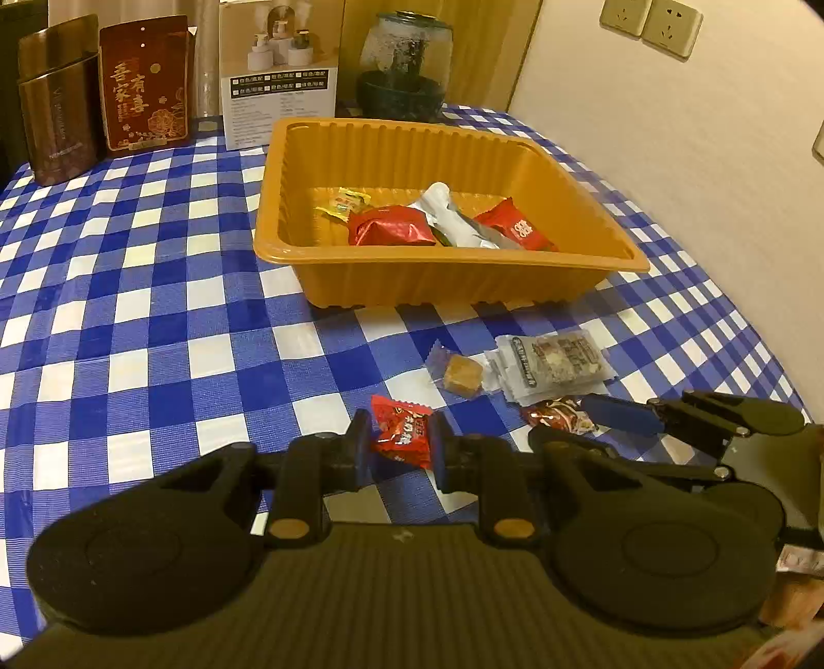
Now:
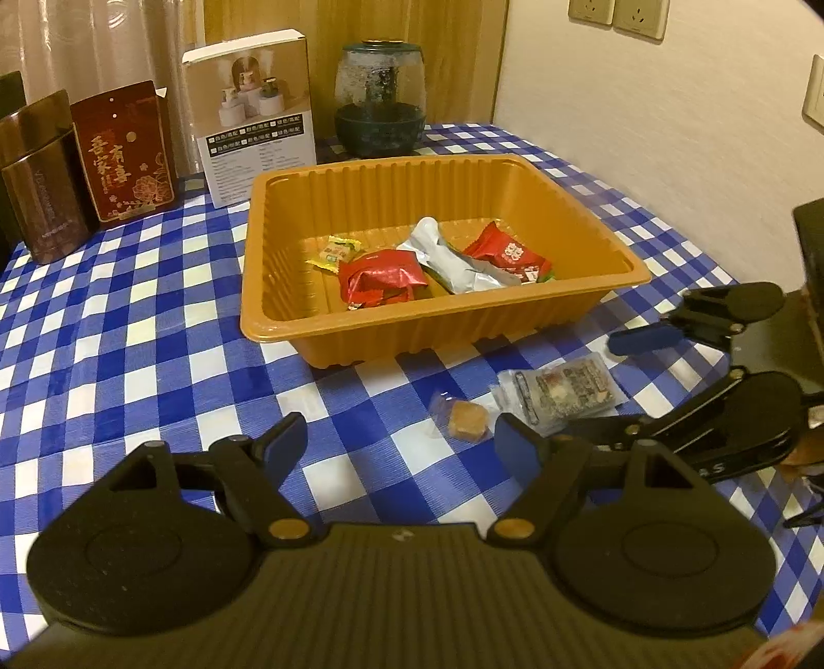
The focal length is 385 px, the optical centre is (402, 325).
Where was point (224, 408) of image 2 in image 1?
[218, 336]
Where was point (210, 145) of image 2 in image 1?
[233, 87]
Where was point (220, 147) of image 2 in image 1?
[242, 90]
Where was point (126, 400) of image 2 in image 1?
[116, 320]
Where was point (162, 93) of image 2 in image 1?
[193, 31]
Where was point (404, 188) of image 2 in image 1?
[419, 154]
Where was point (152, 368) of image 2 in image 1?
[147, 291]
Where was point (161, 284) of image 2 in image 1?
[165, 214]
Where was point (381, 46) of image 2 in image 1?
[414, 19]
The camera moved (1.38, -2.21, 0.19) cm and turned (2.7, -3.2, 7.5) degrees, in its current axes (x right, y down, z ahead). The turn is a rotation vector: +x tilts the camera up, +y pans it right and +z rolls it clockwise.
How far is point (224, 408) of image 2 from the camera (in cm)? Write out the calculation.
Same point in image 1: (218, 336)
Lens distortion: too large to triangulate
Estimated depth: about 22.3 cm
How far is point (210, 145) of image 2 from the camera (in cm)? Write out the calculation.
Same point in image 1: (233, 87)
Lens distortion: too large to triangulate
Estimated depth: about 34.9 cm
